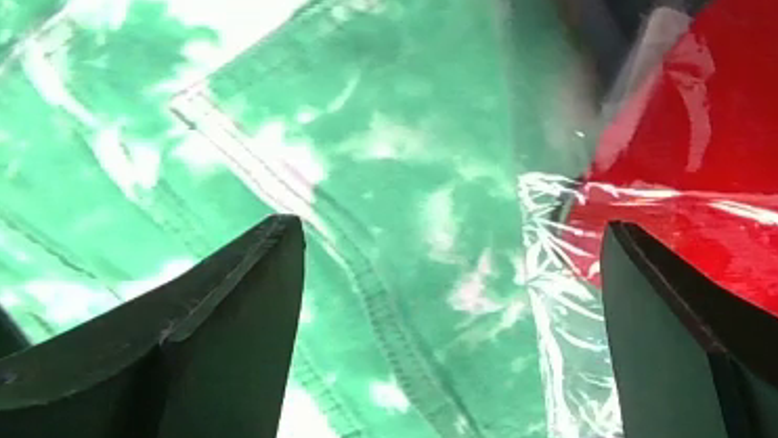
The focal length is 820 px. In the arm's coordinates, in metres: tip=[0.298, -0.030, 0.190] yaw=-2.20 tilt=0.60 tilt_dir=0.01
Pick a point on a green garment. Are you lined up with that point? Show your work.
Green garment: at (235, 15)
Going straight down, the gripper lands at: (579, 77)
Error right in the image: about -0.098 m
Error up in the image: about 0.012 m
Image right, in the arm's axes = (cos(yaw), sin(yaw)) = (cos(-2.20), sin(-2.20)) = (-0.589, -0.808)
Image up, in the arm's axes = (-sin(yaw), cos(yaw)) = (0.808, -0.589)
Move = error right * image right + error up * image up = -0.098 * (-0.589, -0.808) + 0.012 * (0.808, -0.589) = (0.067, 0.072) m
New position = tip + move = (0.298, -0.030) + (0.067, 0.072) = (0.365, 0.042) m
Length of the move = sqrt(0.067^2 + 0.072^2) = 0.098 m
Lined up (within 0.02 m)? 0.098 >= 0.02, so no
